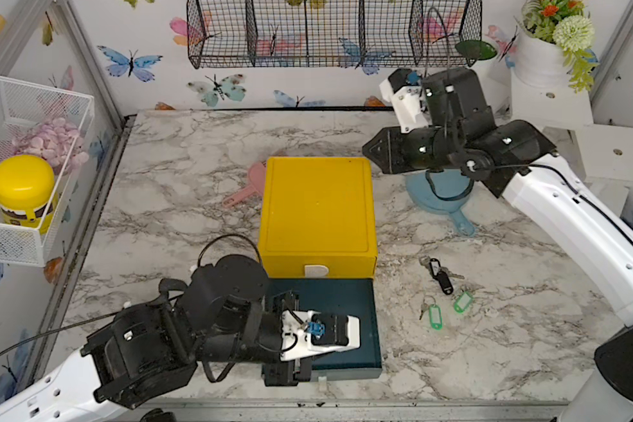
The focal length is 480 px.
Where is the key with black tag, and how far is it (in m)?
(444, 277), 0.959 m
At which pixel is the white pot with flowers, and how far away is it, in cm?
(555, 47), 86.7 cm
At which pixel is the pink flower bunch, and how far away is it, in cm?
(58, 141), 70.4 cm
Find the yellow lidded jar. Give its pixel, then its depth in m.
(24, 186), 0.642 m
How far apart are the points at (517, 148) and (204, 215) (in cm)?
71.9
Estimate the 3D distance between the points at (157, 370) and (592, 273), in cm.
43.5
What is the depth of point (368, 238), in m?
0.76
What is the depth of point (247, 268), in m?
0.49
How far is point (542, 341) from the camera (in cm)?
88.4
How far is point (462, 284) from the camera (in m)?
0.95
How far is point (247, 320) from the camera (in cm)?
46.2
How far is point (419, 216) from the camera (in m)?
1.05
